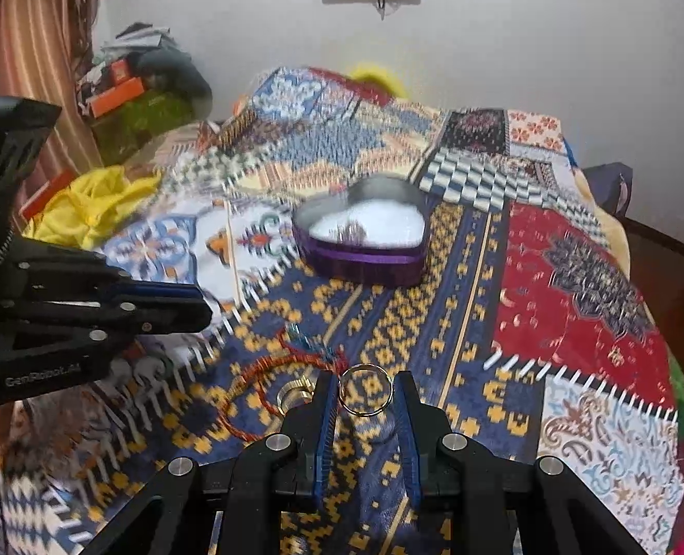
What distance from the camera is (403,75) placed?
3.800 feet

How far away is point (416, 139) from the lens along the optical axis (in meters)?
0.354

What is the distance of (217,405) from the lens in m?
0.152

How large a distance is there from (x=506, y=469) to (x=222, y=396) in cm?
14.4

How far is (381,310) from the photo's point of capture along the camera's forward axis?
0.193 meters

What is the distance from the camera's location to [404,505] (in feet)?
0.350

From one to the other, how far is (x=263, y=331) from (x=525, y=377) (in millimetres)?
152

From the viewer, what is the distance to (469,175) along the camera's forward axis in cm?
30.2

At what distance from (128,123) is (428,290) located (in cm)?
164.4

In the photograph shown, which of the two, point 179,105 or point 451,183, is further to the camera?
point 179,105

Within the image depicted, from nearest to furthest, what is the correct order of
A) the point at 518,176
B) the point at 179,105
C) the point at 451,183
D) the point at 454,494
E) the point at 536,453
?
the point at 454,494 → the point at 536,453 → the point at 451,183 → the point at 518,176 → the point at 179,105

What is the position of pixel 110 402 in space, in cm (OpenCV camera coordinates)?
(-12.5, 6.3, 12.8)

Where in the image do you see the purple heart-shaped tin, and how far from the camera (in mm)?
[365,243], 204 mm

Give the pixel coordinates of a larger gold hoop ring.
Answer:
(365, 383)

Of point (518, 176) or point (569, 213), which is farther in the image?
point (518, 176)

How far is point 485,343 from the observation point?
0.533ft

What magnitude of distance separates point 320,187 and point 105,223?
1.502 ft

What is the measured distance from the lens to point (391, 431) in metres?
0.135

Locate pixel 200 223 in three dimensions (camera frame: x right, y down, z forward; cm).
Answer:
(-12.2, -4.8, 25.7)
